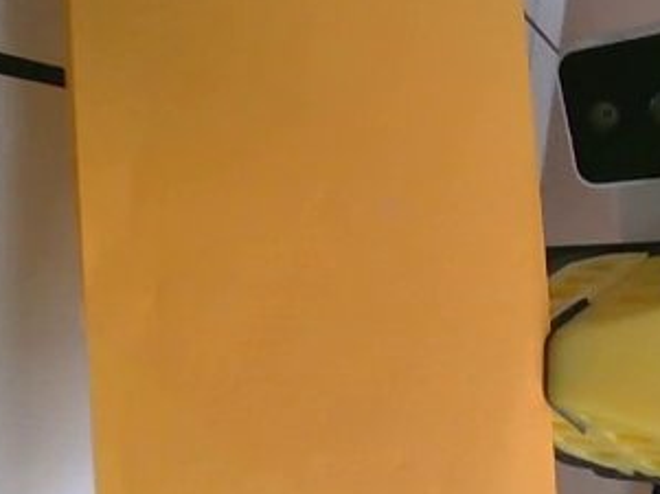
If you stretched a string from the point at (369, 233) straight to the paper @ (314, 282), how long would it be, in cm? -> It comes to 1.4 centimetres.
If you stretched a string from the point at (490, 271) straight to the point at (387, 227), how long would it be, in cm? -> It comes to 2.5 centimetres.
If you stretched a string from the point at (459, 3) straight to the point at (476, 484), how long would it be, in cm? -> It comes to 9.5 centimetres.
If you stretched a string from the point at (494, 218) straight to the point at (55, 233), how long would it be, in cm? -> It comes to 9.2 centimetres.
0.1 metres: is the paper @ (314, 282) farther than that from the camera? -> yes
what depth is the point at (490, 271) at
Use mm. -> Its depth is about 175 millimetres.
